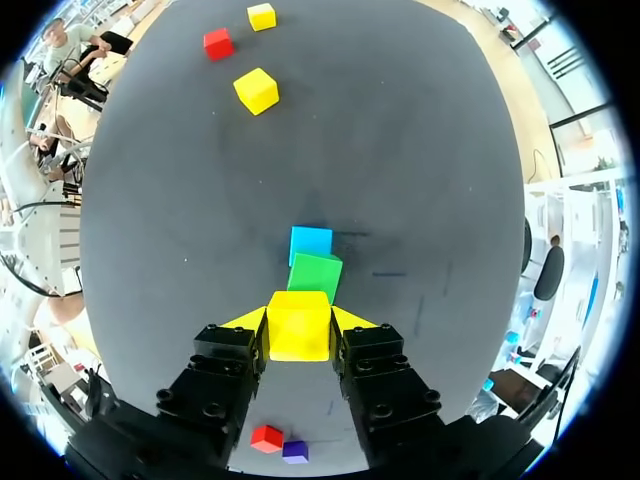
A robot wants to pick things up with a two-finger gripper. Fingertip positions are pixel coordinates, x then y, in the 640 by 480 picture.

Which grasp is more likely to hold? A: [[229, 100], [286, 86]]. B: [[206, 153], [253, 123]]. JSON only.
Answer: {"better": "A", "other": "misses"}

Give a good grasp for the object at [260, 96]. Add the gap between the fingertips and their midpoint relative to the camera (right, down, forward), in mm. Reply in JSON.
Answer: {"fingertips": [[235, 110], [280, 83]], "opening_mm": 53, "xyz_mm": [-46, -134, 172]}

